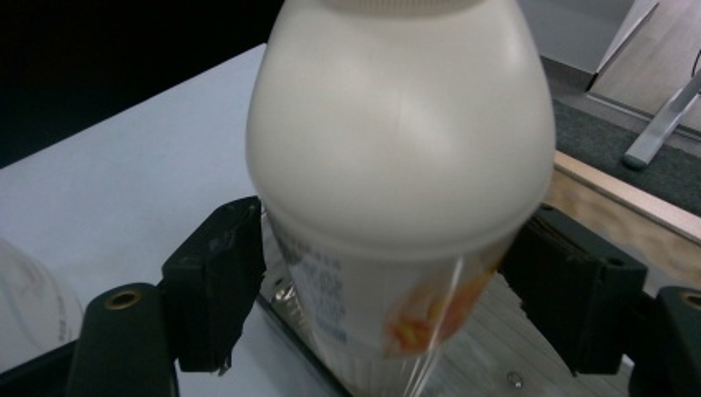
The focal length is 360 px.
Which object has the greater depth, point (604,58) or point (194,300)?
Point (604,58), it's more distant.
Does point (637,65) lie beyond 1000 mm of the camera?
Yes
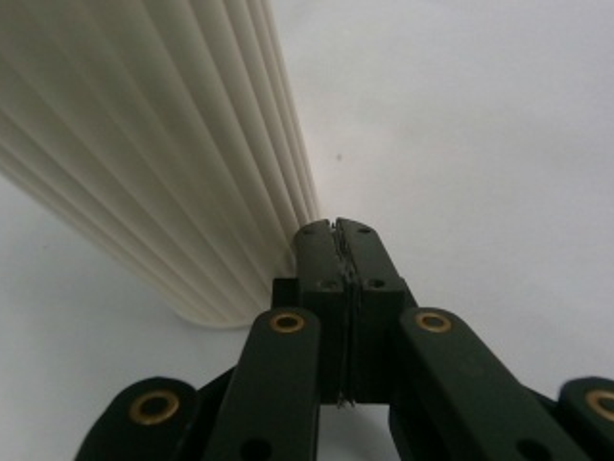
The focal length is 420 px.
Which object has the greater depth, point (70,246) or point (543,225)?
Point (70,246), it's more distant.
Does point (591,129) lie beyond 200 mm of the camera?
No
